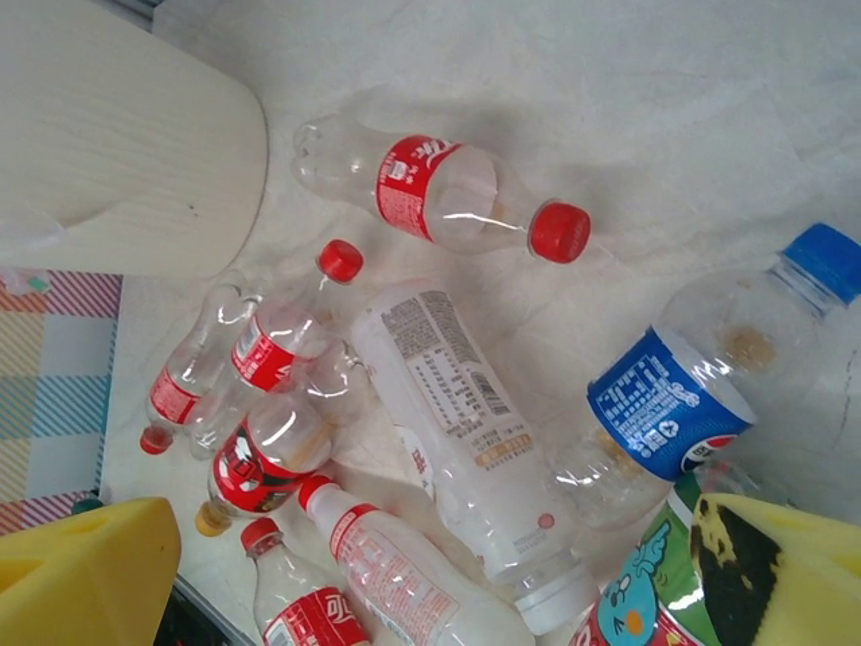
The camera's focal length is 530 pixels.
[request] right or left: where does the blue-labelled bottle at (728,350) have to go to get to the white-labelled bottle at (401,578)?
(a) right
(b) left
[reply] (b)
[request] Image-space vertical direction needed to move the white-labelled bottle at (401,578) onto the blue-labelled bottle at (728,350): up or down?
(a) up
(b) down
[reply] (a)
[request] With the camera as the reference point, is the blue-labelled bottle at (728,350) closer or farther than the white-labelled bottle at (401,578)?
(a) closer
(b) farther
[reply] (a)
